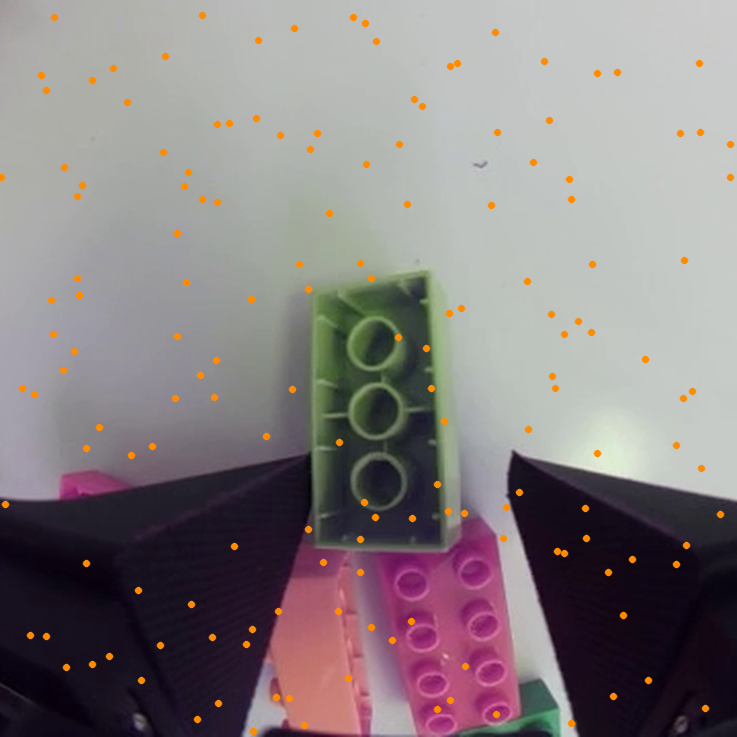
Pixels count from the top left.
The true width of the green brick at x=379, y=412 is 33 mm.
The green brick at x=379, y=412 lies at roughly 110 mm from the camera.
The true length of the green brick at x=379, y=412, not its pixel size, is 65 mm.
